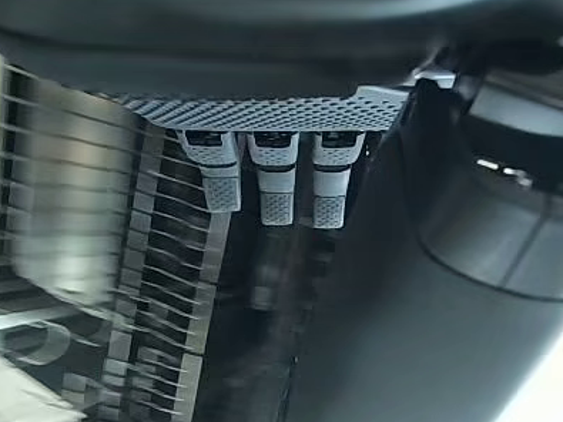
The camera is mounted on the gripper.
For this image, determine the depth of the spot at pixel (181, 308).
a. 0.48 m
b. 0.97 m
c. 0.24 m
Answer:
a
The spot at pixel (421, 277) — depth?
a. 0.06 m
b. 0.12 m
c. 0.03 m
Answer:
a
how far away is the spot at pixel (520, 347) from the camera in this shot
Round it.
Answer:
0.06 m
